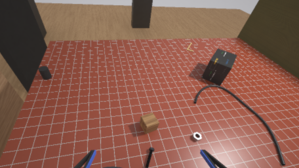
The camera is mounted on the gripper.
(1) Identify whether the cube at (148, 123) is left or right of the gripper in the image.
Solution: right
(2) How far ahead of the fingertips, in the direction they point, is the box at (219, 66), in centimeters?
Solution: 29.3
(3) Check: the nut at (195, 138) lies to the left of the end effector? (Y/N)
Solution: N
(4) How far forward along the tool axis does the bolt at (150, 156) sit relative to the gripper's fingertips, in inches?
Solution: 4.5
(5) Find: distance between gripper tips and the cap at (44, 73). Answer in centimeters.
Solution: 37.5
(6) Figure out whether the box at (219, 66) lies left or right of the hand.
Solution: right
